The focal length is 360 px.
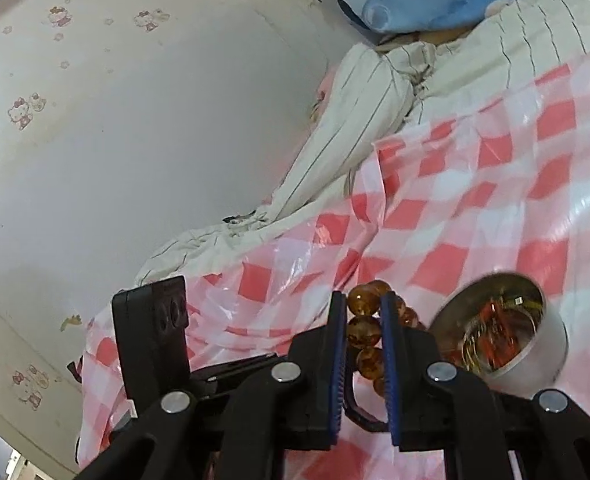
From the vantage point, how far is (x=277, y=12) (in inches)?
46.53

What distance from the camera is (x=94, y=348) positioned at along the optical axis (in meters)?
0.588

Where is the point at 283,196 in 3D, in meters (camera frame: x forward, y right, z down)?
(0.773, -0.025, -0.094)

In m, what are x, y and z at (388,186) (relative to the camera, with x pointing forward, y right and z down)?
(0.560, 0.150, -0.086)

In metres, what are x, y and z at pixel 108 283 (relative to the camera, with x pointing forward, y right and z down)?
(0.915, -0.537, 0.127)

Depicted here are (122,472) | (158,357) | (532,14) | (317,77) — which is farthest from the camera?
(317,77)

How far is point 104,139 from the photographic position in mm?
940

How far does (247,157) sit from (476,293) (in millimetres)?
968

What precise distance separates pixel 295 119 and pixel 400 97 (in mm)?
518

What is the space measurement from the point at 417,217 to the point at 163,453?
447 millimetres

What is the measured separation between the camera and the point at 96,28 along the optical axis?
926mm

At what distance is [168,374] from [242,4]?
137.7 centimetres

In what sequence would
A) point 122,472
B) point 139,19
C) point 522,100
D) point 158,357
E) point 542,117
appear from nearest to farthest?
point 122,472 → point 158,357 → point 542,117 → point 522,100 → point 139,19

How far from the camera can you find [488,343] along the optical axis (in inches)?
9.04

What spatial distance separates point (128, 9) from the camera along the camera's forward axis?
975 mm

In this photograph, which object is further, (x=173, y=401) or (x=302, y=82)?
(x=302, y=82)

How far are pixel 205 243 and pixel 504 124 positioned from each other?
0.632 metres

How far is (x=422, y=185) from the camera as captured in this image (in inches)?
19.35

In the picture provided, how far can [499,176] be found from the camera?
38.0cm

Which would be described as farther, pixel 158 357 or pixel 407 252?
pixel 407 252

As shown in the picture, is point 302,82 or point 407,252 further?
point 302,82

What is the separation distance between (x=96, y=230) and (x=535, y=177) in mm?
1027

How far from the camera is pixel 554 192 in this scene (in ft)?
0.875
